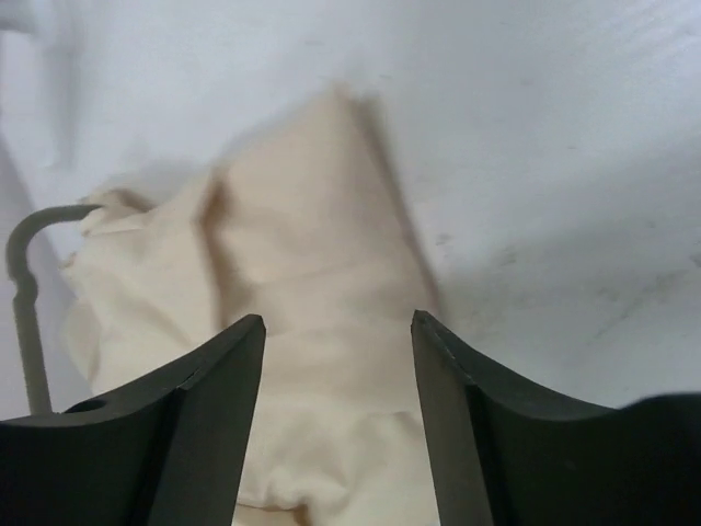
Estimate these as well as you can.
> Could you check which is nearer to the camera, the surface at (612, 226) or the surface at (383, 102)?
The closer one is the surface at (612, 226).
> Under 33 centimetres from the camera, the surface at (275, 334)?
Yes.
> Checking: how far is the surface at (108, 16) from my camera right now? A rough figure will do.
I'd say 33 centimetres.
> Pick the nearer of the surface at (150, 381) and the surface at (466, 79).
It looks like the surface at (150, 381) is nearer.
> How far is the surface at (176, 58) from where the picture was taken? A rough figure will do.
The camera is 29 centimetres from the surface at (176, 58).
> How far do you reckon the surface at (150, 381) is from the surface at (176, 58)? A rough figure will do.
~27 centimetres
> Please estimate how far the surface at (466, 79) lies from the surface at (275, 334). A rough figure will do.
Close to 16 centimetres.
